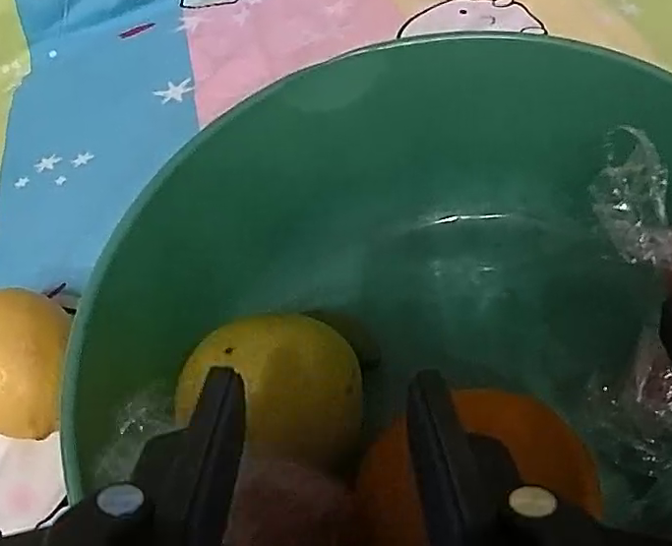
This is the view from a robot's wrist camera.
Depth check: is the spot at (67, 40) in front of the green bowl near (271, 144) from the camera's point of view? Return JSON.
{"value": false}
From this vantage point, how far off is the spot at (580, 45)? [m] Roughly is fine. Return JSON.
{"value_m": 0.17}
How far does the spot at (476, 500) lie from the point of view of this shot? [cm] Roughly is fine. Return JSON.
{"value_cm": 8}
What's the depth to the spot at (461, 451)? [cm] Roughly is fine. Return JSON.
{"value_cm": 9}
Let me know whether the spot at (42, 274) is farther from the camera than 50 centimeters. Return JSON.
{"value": false}
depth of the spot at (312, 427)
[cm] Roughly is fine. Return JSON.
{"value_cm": 16}
